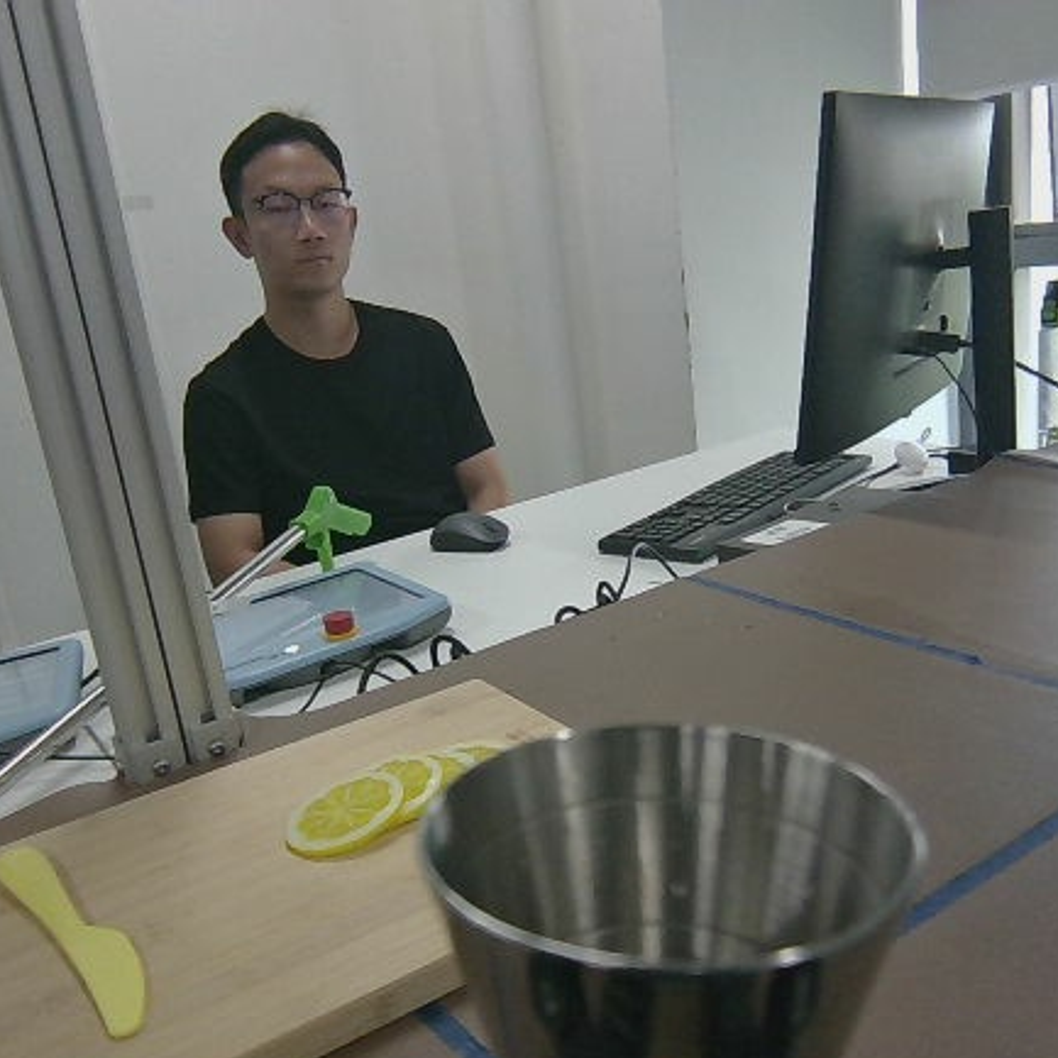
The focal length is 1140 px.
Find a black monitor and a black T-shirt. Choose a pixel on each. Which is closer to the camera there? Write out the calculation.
Black monitor: at (910, 274), depth: about 113.8 cm
Black T-shirt: at (377, 421), depth: about 176.5 cm
Depths: 113.8 < 176.5
Closer: black monitor
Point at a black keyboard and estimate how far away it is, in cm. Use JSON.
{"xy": [687, 531], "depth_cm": 130.4}
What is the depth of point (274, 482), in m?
1.712
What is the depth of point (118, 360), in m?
0.590
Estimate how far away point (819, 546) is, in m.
0.923
